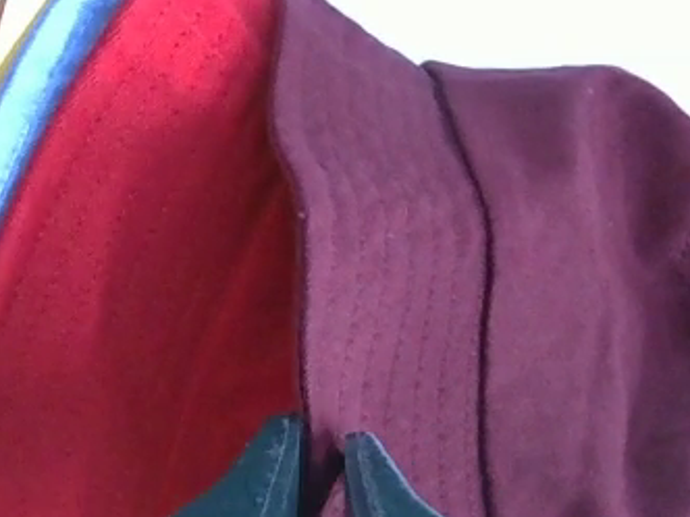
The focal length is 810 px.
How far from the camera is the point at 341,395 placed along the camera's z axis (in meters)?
0.16

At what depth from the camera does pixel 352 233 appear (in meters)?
0.17

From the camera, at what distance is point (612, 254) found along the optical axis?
0.22 m

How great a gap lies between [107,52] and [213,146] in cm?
2.8

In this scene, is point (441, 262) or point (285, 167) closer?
point (285, 167)

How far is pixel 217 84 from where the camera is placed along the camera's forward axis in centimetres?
18.0

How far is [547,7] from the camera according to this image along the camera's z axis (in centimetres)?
78.3

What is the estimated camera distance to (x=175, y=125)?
0.17m

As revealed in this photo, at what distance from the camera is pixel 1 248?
14.9 cm

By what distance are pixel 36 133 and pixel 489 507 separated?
0.410 feet

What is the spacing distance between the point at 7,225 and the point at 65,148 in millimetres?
19

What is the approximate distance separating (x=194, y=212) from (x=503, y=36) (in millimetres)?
664

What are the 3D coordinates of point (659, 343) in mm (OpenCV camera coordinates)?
(87, 24, 226)

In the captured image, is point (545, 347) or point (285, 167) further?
point (545, 347)

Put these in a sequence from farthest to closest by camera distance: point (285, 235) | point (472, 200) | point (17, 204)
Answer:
point (472, 200)
point (285, 235)
point (17, 204)

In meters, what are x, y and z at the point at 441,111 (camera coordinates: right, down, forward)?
(0.025, -0.037, 0.213)

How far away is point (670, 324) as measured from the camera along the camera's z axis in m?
0.23

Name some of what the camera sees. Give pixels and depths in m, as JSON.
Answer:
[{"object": "maroon hat", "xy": [603, 312], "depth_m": 0.213}, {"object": "red hat", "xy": [125, 312], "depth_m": 0.164}]
